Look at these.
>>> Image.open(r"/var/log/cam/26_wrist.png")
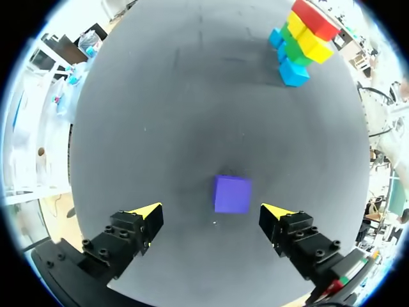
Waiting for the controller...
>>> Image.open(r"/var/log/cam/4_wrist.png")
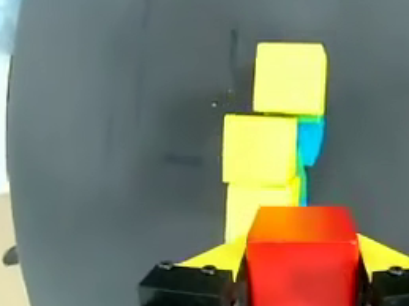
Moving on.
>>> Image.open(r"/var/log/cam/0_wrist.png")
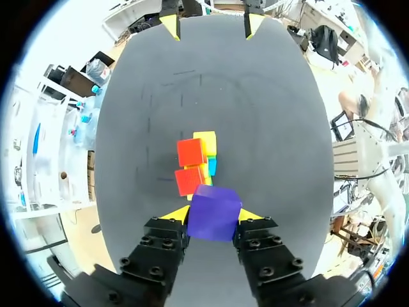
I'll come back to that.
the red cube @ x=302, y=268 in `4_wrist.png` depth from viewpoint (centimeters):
8.9
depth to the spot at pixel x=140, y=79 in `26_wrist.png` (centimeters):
14.0
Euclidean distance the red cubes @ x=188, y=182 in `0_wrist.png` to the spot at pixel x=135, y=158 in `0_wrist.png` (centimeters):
20.8
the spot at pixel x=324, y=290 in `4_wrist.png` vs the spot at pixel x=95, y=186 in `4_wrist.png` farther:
spot at pixel x=95, y=186 in `4_wrist.png`
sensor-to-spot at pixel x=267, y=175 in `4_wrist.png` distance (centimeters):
14.9
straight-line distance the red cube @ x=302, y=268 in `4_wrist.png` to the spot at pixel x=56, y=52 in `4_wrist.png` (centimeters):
33.0
